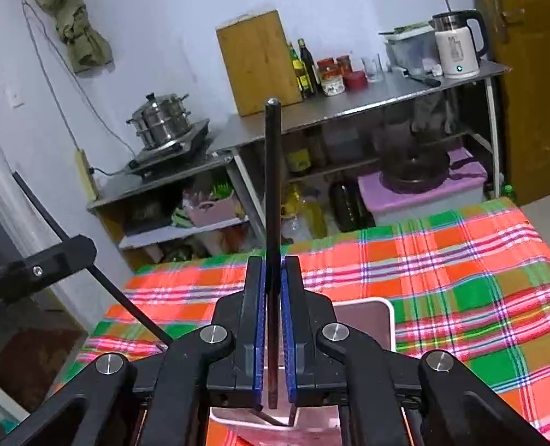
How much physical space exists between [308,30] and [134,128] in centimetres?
101.3

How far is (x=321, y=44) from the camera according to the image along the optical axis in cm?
135.5

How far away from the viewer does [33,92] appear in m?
1.079

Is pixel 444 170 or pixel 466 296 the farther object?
pixel 444 170

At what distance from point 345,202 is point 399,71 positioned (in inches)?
26.91

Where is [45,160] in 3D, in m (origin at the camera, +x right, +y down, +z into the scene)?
(-0.947, -0.232, 1.132)

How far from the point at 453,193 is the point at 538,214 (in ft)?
1.810

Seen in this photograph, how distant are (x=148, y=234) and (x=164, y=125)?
50.8cm

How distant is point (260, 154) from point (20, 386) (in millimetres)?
1915

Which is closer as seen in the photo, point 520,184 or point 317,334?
point 317,334

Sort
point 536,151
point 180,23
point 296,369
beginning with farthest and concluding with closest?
point 180,23 → point 536,151 → point 296,369

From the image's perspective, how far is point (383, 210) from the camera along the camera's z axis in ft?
4.133

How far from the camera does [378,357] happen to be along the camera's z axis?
0.072 m

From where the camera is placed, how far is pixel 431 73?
111.3cm

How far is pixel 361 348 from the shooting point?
0.250ft

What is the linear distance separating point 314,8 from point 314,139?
0.613 m

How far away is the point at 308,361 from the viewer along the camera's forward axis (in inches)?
3.00

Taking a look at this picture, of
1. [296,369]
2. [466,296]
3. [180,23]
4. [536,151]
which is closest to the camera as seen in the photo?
[296,369]

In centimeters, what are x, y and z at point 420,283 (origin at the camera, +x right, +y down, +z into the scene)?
(19.0, 8.3, 41.0)

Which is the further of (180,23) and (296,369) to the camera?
(180,23)

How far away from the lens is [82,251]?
0.528ft

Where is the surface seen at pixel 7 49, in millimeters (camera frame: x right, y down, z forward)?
(-1119, -676, 919)

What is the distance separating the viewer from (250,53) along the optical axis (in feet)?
4.492
